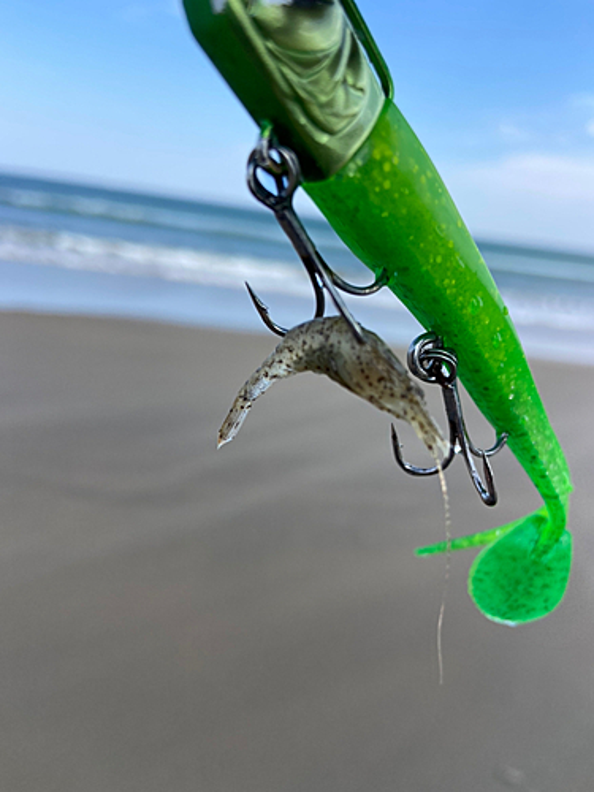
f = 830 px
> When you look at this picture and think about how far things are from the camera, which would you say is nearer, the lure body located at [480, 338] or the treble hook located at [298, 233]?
the treble hook
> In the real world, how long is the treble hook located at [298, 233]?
approximately 3.1 cm
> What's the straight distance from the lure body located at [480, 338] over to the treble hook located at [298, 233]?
approximately 4.3 cm
